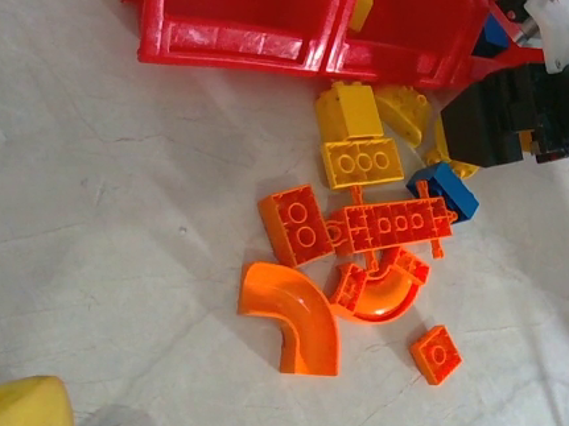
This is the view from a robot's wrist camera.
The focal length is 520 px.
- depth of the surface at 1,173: 277 millimeters
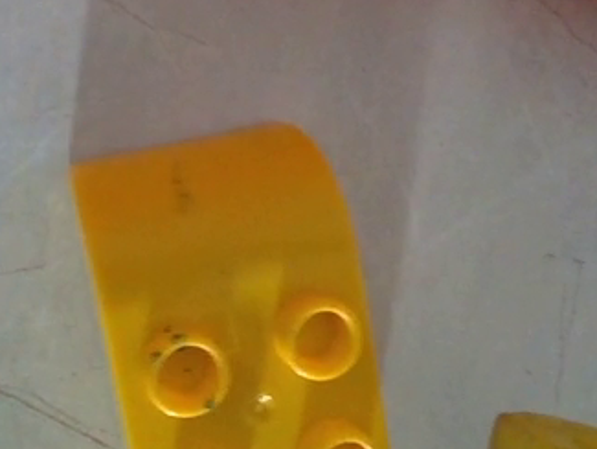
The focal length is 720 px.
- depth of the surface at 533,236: 120 millimeters
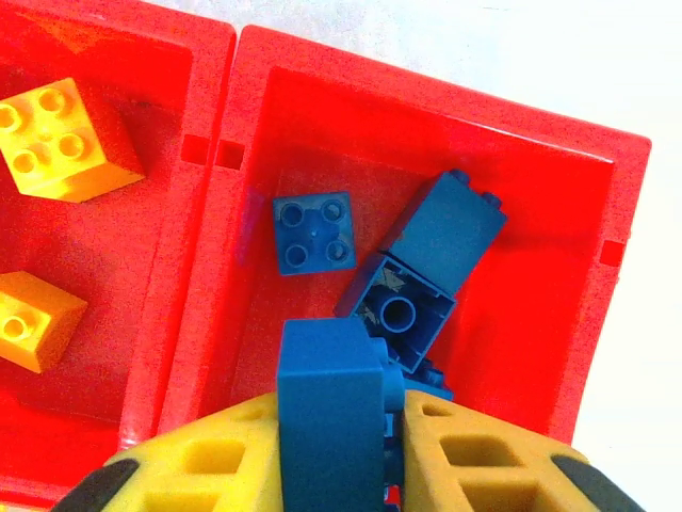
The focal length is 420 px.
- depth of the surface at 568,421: 123 millimeters
